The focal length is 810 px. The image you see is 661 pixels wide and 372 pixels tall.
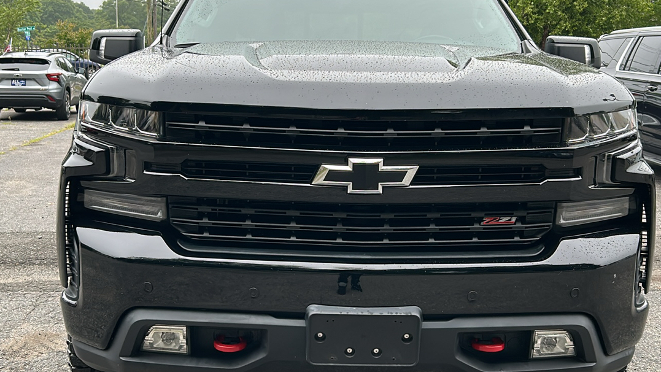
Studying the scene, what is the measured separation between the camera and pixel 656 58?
374 inches

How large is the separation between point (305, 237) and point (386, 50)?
939 mm

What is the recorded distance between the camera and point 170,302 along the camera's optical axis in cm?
243

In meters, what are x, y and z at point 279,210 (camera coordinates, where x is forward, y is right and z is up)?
(2.45, -0.15, -0.07)

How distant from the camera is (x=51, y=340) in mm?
4042

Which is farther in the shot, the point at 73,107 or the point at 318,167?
the point at 73,107

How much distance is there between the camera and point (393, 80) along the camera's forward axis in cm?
249

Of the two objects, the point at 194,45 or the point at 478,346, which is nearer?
the point at 478,346

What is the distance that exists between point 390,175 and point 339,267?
12.2 inches

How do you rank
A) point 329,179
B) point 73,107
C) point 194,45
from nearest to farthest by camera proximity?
point 329,179 → point 194,45 → point 73,107

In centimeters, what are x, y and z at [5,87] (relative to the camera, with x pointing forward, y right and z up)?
(1829, -734, 222)

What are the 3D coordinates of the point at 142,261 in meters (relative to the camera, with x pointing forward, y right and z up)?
(2.42, -0.56, -0.22)

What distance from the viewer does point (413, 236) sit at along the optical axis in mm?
2474

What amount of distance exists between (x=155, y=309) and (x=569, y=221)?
4.20ft

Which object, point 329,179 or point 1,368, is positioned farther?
point 1,368

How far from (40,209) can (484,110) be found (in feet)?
20.1

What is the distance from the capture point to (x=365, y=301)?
2.39 m

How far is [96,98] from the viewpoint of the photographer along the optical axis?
2.56m

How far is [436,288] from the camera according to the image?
2.41 m

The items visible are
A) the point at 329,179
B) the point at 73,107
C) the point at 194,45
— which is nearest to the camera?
the point at 329,179

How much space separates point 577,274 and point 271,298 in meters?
0.92

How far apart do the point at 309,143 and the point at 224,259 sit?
427mm

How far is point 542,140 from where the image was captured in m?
2.47
